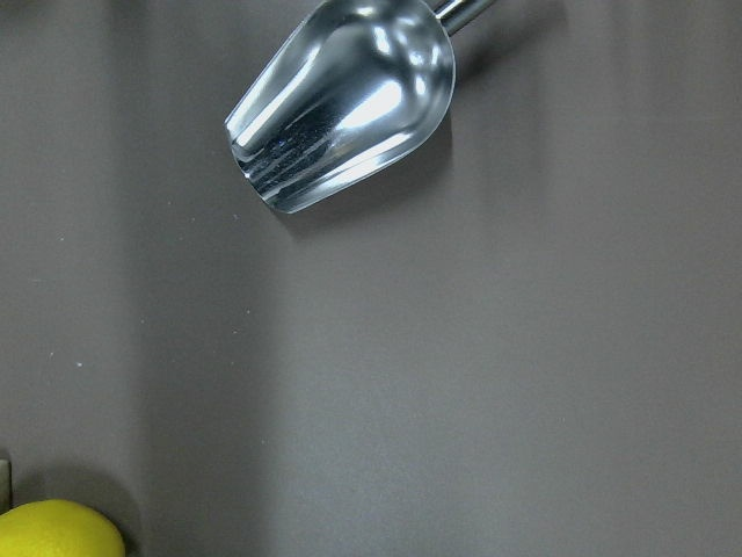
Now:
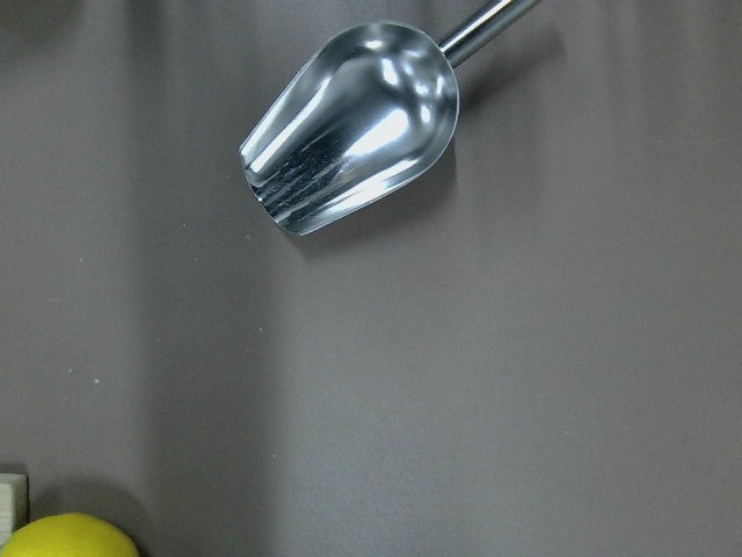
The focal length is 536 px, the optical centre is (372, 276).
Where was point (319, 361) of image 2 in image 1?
[309, 345]
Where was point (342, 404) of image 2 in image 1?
[333, 389]
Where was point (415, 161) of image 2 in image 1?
[410, 135]
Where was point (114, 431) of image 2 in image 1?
[97, 415]
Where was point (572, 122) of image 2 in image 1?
[574, 96]
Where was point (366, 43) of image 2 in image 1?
[358, 9]
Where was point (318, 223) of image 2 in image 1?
[308, 200]
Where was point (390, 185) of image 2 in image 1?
[383, 160]
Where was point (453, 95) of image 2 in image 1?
[449, 66]
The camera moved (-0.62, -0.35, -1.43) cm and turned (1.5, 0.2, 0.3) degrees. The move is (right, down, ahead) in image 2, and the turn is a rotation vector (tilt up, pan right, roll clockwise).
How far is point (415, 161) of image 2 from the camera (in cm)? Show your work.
In image 1: (410, 135)
Lens distortion: small
Without the rotation = (410, 135) rotated by (-1.5, -0.2, -0.3) degrees = (407, 150)
Disparity in y = 150 - 161 = -11 px
Pixels from centre = 150 - 276 = -126 px
Depth = (focal length · move down - pixels from centre · move ahead) / disparity = (536 · (-0.35) - (-126) · (-1.43)) / (-11) = (-187.6 - 180.18) / (-11) = -367.78 / (-11) = 33.4 cm
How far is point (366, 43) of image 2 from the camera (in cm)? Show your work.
In image 1: (358, 9)
Lens distortion: small
Without the rotation = (358, 9) rotated by (-1.5, -0.2, -0.3) degrees = (355, 26)
Disparity in y = 26 - 43 = -17 px
Pixels from centre = 26 - 276 = -250 px
Depth = (focal length · move down - pixels from centre · move ahead) / disparity = (536 · (-0.35) - (-250) · (-1.43)) / (-17) = (-187.6 - 357.5) / (-17) = -545.1 / (-17) = 32.1 cm
